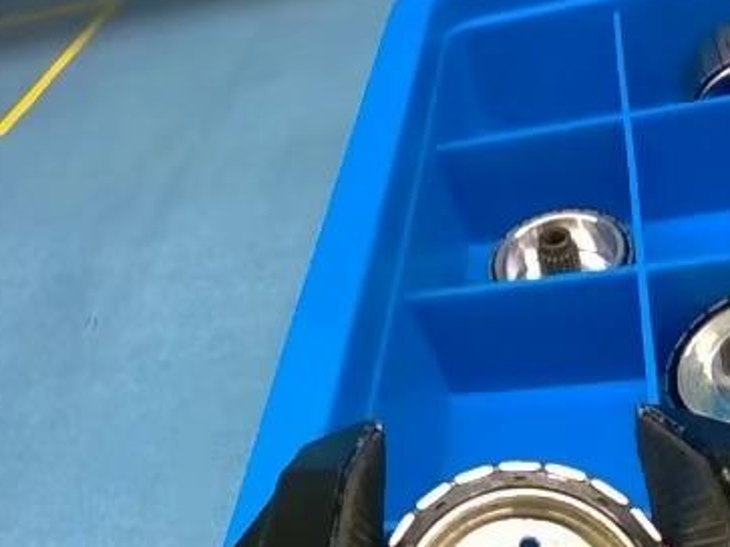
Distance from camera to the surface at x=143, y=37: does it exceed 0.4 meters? Yes.
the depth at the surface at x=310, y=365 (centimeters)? About 14.9 centimeters from the camera.
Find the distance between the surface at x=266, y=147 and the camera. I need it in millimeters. Somewhere near 380 millimeters.
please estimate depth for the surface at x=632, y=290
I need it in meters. The surface at x=632, y=290 sits about 0.174 meters away.
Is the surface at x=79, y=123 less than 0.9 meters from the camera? Yes.
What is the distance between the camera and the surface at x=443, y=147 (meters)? About 0.215 meters.
